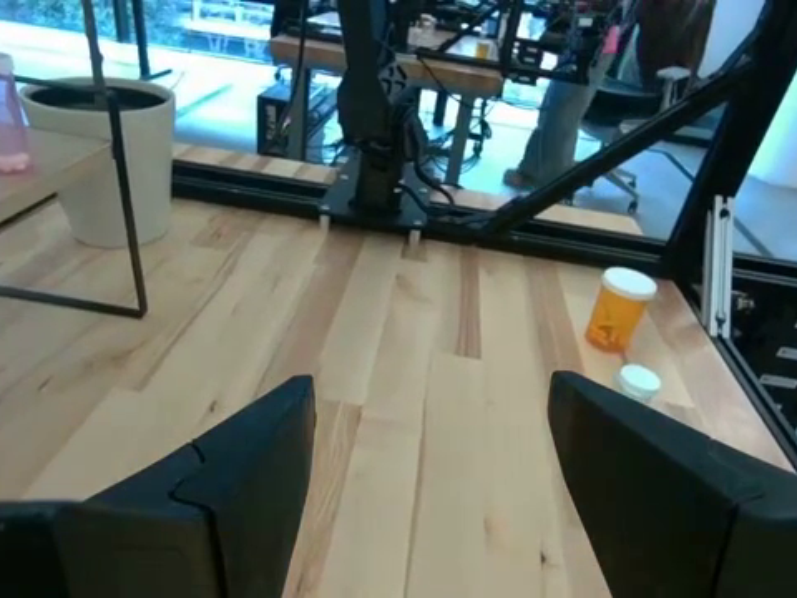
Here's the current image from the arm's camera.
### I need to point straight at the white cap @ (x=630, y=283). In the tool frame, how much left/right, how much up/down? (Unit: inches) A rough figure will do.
Right by 8 inches; down by 3 inches.

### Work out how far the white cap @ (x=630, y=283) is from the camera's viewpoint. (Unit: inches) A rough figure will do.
Around 18 inches.

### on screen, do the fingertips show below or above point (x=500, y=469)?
Above.

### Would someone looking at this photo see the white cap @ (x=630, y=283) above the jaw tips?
Yes.

